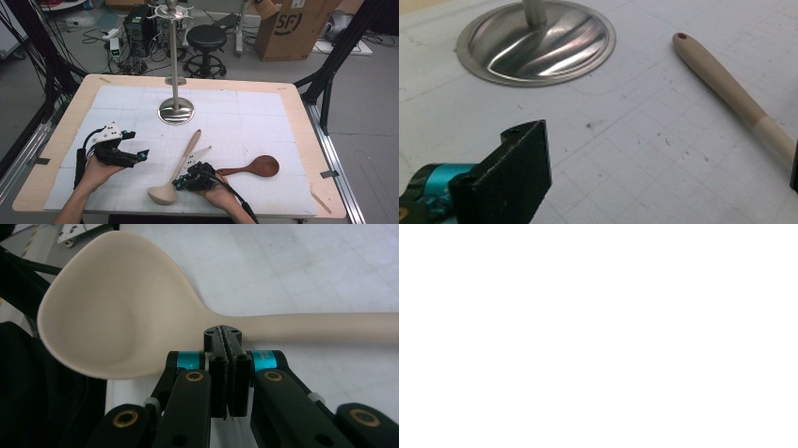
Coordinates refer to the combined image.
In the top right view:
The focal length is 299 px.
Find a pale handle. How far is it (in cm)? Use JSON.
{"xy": [724, 87], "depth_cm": 25.1}
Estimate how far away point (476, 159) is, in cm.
19.6
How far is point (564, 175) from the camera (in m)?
0.194
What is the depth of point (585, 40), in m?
0.289
